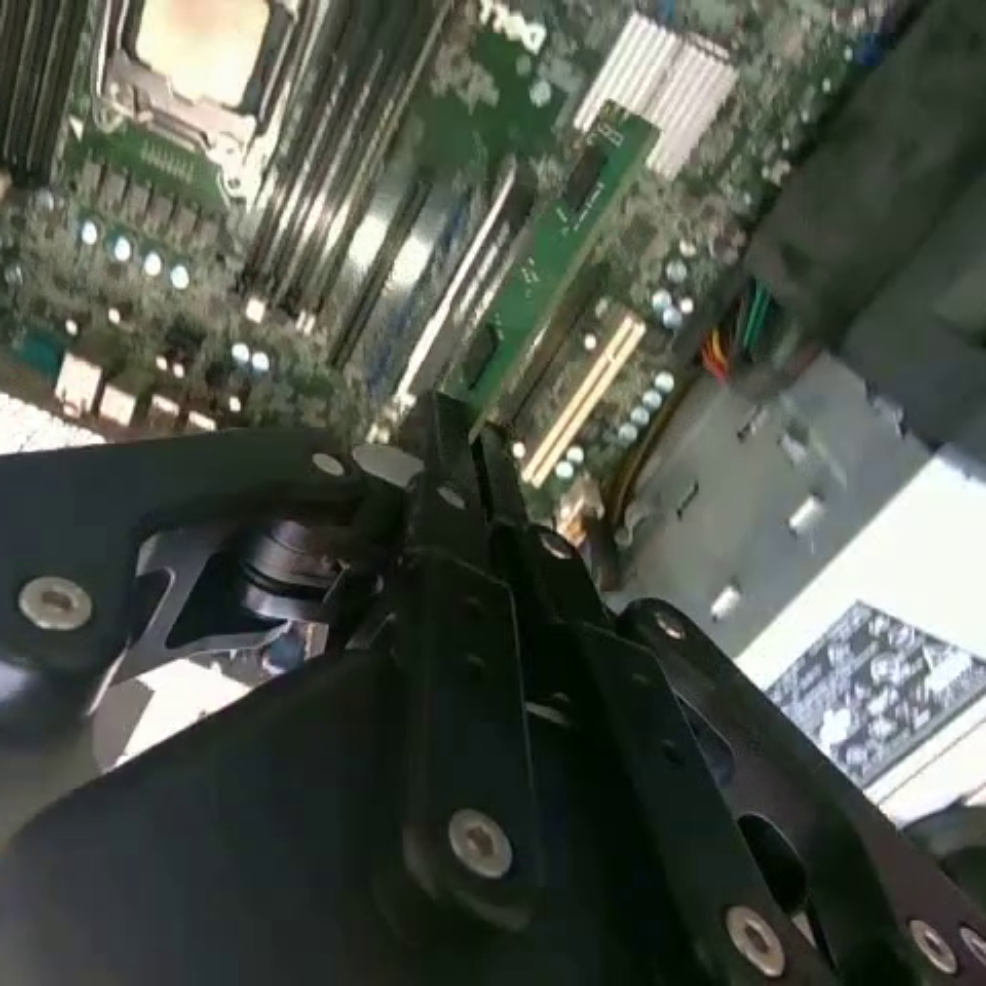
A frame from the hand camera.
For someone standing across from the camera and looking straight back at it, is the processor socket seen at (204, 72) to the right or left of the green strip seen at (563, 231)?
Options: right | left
right
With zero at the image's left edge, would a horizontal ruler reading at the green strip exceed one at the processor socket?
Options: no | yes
yes
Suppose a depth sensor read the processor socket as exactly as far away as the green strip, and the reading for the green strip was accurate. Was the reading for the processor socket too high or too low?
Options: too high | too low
too low
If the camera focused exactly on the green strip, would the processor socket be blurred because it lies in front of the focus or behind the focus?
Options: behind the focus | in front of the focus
behind the focus
